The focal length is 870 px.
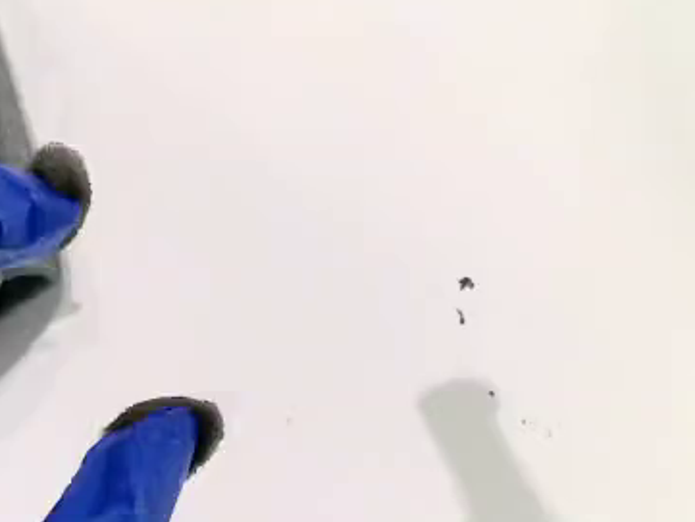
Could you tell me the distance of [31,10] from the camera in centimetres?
31.5

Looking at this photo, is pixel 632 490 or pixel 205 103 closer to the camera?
pixel 632 490

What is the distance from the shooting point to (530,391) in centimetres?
20.5

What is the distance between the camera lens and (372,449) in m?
0.223

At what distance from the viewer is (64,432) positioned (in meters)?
0.282

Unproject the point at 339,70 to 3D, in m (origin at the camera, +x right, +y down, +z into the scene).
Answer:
(-0.002, -0.051, 0.240)

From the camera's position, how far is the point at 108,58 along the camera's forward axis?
11.40 inches

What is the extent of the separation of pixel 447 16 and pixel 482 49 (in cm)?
1.4

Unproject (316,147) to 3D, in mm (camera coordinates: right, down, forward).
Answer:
(-9, -31, 241)

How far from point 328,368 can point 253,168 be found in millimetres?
63

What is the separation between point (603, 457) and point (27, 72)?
23.6 cm

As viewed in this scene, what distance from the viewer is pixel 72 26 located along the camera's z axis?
30.1 cm

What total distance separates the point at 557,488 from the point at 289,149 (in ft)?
0.373

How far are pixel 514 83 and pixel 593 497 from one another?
0.317 ft

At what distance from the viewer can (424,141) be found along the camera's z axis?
0.225 m

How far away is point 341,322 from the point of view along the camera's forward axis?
23.1cm

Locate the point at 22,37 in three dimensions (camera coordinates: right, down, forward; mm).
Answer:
(-119, -82, 317)

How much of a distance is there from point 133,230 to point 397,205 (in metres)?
0.094

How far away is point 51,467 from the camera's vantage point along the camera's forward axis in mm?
283
